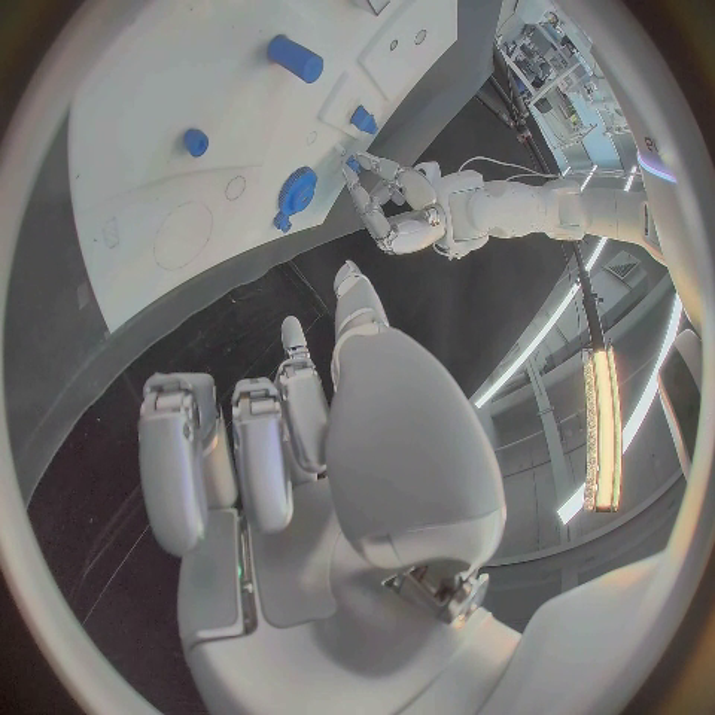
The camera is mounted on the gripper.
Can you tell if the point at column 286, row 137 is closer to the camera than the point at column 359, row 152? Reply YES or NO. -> YES
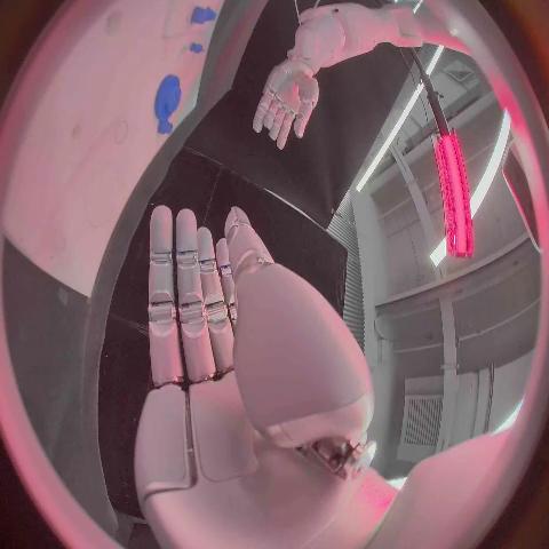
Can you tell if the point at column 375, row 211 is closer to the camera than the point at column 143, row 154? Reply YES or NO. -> NO
